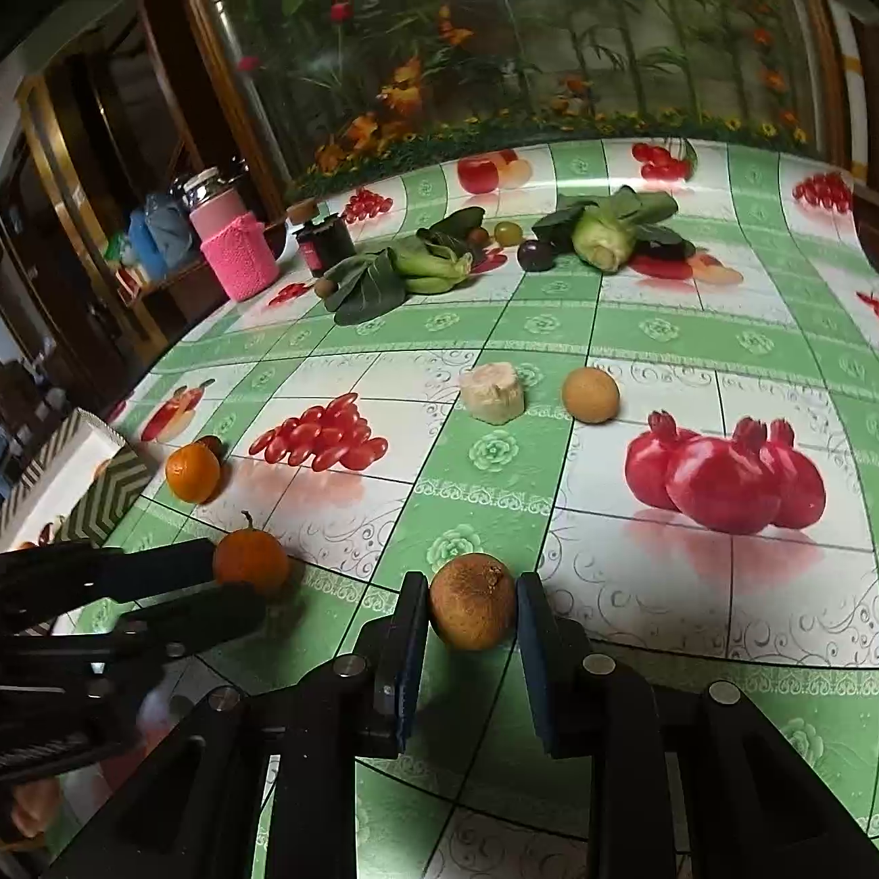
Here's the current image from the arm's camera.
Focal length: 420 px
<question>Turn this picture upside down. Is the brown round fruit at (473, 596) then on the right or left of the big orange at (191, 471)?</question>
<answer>left</answer>
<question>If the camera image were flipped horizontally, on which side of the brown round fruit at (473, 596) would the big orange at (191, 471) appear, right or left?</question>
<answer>right</answer>
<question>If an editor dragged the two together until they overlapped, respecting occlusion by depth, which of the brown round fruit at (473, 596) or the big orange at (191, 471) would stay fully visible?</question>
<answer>the brown round fruit</answer>
